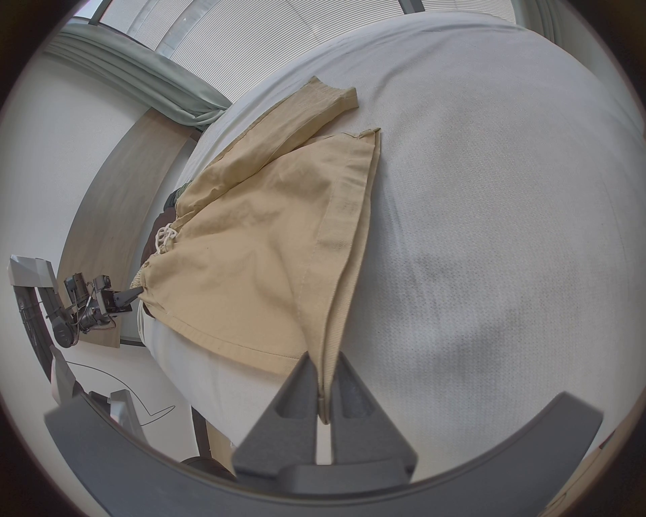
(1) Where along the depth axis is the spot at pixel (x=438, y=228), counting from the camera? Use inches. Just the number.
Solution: 4
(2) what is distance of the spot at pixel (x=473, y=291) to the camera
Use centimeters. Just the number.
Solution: 8
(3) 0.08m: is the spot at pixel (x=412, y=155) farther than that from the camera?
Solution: yes
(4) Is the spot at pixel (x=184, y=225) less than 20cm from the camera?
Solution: no
